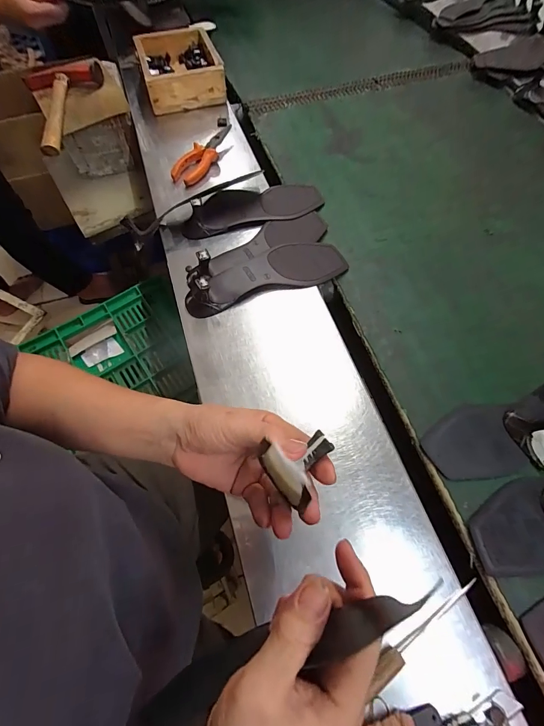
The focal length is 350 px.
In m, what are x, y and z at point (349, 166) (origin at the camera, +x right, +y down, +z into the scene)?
(0.140, -0.358, 0.625)

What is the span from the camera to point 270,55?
106.3 cm

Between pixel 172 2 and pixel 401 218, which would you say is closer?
pixel 401 218

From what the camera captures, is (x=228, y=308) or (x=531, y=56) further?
(x=531, y=56)

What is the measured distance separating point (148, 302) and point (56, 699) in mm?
683

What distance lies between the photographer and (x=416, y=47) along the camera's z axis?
2.957 ft

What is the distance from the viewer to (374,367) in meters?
0.465

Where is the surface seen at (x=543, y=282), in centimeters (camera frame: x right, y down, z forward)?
(40.7, -12.2, 52.3)

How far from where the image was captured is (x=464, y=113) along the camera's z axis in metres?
0.726

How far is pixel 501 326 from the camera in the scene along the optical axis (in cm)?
48.6

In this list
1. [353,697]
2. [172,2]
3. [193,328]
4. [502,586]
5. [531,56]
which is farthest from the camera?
[172,2]

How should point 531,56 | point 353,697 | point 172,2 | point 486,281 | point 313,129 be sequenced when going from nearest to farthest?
point 353,697 → point 486,281 → point 313,129 → point 531,56 → point 172,2

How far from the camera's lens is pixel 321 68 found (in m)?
1.162

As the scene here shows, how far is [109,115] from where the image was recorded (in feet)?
2.170

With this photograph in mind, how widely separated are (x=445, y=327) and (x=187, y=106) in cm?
66.3

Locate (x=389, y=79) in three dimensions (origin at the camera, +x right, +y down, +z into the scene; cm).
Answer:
(26.0, -63.2, 76.2)

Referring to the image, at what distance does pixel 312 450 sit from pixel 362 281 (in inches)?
13.76

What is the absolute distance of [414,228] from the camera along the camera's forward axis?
0.562 meters

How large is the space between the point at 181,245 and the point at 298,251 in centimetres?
18.7

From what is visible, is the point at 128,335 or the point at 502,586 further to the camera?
the point at 128,335

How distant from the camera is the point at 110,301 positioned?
75.4 cm

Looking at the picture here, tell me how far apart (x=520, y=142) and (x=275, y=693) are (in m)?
0.923

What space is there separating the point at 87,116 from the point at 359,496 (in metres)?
0.819
